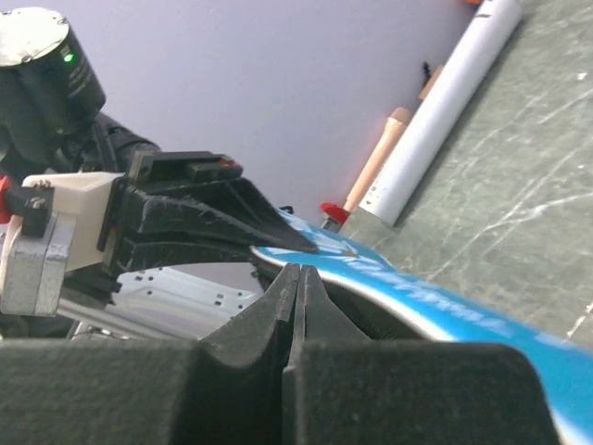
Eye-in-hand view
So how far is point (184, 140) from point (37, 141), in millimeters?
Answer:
503 millimeters
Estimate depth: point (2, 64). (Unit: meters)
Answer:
0.217 meters
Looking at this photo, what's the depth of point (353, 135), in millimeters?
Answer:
817 millimeters
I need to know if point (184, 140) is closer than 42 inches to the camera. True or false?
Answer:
true
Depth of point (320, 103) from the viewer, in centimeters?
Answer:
78.1 centimeters
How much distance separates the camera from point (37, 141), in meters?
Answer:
0.260 meters
